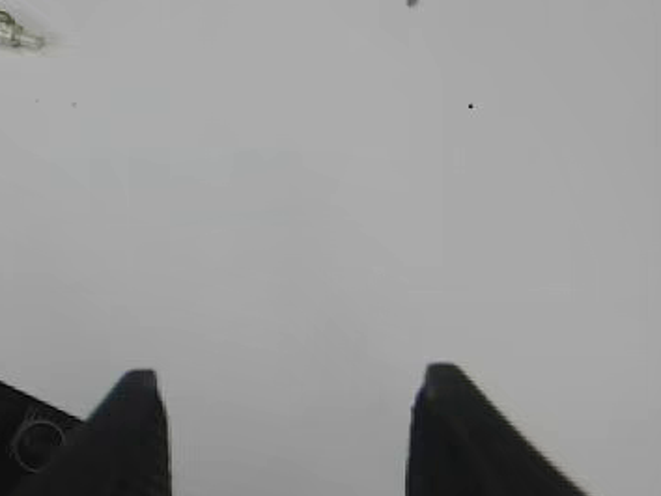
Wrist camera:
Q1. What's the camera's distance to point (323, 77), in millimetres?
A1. 420 millimetres.

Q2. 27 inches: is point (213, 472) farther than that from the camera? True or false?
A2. False.

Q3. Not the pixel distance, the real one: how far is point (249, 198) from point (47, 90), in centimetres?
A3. 10.7 centimetres.

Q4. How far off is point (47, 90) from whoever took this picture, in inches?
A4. 16.3 inches.

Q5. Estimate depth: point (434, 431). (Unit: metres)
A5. 0.103 metres.

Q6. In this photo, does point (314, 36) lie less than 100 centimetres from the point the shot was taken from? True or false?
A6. True.

